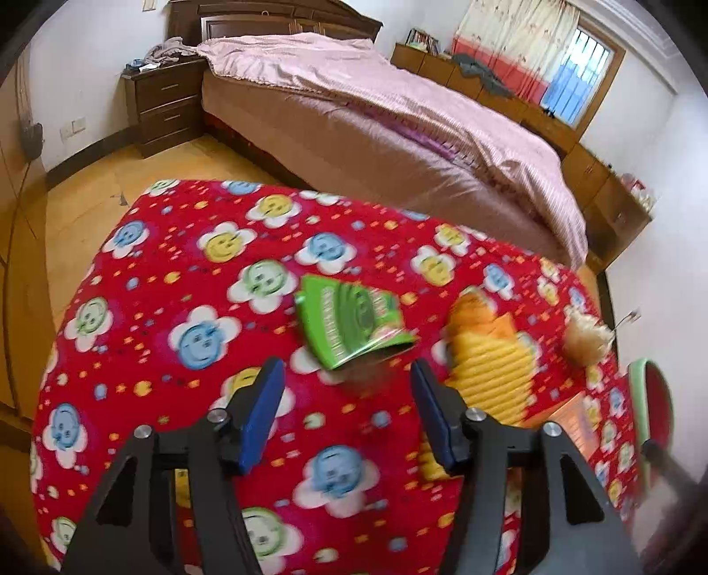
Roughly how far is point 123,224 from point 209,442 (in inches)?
7.93

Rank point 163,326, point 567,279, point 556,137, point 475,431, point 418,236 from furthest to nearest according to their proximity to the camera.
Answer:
point 556,137, point 567,279, point 418,236, point 163,326, point 475,431

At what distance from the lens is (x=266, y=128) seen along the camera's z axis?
3.090 ft

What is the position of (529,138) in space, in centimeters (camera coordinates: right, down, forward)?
(120.2, -103.7, 131.5)

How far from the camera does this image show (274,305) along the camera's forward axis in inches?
6.25

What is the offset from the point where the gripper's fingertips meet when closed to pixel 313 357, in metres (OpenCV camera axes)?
(-0.020, 0.001, 0.016)

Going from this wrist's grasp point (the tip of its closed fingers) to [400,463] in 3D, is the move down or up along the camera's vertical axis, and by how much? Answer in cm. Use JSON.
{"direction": "down", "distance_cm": 5.5}

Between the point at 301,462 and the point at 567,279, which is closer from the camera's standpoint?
the point at 301,462

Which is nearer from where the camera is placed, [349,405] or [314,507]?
[314,507]

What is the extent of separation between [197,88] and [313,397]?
164.3 cm

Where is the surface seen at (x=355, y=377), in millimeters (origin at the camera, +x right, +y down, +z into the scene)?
(3, 47, 146)

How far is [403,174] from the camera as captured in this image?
2.403ft

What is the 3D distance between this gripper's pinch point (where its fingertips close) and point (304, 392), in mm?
30

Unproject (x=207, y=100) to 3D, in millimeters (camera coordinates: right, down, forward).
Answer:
(-763, -1025, 1029)

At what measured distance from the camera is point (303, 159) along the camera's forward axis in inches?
36.24

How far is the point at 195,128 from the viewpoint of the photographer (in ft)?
3.833

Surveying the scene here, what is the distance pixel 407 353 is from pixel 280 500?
11.2cm

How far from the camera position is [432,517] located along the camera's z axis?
0.103 m

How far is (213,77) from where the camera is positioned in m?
0.913

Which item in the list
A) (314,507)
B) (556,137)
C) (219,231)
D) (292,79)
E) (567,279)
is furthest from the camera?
(556,137)

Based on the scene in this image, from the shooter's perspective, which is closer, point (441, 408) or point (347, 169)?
point (441, 408)

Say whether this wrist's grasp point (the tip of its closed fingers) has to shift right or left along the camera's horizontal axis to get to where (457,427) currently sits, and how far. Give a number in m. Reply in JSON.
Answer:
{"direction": "right", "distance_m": 0.032}

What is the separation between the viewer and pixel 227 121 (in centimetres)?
104.9

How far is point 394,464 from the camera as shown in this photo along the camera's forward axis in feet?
0.395

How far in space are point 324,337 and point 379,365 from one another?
0.036 metres

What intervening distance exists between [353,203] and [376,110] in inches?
27.51

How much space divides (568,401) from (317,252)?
7.79 inches
